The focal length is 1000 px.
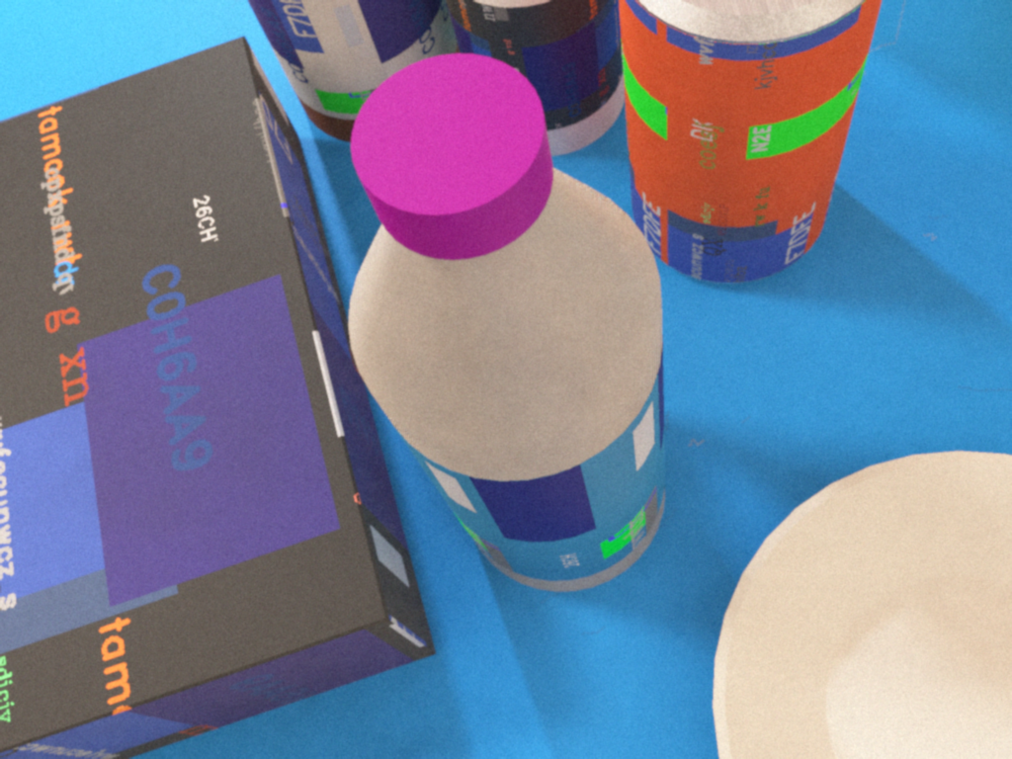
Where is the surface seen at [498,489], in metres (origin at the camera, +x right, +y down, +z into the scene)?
(-0.002, 0.023, 0.212)

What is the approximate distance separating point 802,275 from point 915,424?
0.201ft

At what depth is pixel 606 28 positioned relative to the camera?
32.6 centimetres

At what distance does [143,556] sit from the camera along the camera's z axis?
26.7 cm

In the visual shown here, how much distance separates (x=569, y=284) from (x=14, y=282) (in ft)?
0.704

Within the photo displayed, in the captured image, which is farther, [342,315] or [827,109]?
[342,315]

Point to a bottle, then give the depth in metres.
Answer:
(509, 325), 0.172 metres

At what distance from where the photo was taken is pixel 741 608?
0.272 m

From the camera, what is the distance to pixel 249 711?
29.4 cm

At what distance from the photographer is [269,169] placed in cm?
31.4

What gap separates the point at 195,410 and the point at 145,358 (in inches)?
0.98

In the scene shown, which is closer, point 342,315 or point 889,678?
point 889,678

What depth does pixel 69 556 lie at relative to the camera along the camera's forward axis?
27.1 cm

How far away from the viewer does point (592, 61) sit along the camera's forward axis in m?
0.332

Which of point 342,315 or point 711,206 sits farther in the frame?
point 342,315

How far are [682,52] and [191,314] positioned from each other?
158 millimetres

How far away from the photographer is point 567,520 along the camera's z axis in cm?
23.5

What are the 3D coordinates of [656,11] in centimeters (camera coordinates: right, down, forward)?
(3.6, -8.7, 23.6)
